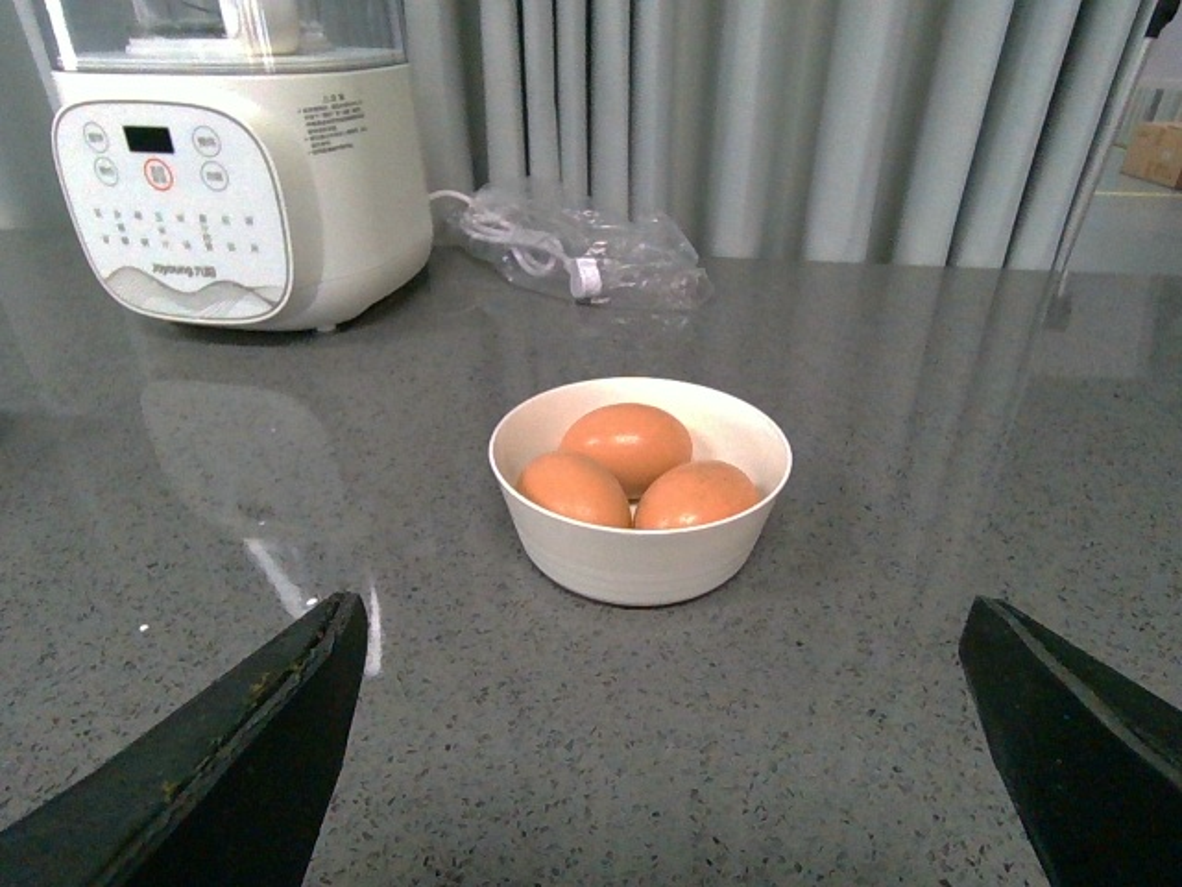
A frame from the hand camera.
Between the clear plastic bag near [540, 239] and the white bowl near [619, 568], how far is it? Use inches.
16.9in

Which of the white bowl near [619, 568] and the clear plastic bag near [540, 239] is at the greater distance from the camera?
The clear plastic bag

